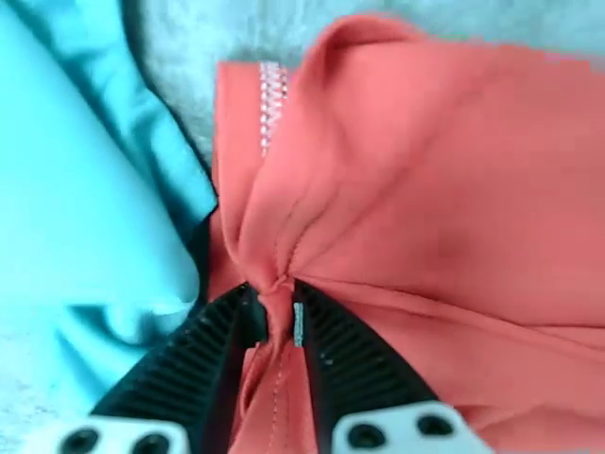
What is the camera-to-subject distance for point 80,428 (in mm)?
72

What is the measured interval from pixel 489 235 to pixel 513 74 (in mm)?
43

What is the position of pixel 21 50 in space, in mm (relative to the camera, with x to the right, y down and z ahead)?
(-55, -35, 88)

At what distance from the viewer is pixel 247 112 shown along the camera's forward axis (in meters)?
0.100

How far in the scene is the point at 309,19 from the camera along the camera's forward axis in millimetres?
105

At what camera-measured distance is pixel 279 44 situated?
0.107 meters

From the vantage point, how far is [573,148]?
11.0 cm

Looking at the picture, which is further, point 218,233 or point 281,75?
point 218,233

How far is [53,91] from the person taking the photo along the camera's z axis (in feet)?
0.294

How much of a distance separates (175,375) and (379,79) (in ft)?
0.259

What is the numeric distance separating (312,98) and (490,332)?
8.7 cm

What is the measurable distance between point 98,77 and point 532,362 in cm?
14.3

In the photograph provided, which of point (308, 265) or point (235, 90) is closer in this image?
point (235, 90)

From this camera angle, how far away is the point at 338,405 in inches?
3.17

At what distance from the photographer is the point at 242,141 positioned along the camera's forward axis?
0.336 ft

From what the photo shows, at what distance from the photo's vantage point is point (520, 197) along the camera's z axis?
117 mm

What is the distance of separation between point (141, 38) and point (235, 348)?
7.9cm

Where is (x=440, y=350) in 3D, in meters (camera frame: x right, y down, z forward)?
(0.044, 0.038, 0.128)

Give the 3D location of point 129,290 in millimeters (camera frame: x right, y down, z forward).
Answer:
(-35, 15, 92)

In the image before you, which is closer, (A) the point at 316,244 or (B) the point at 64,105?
(B) the point at 64,105

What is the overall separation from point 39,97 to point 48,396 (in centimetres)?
11.7
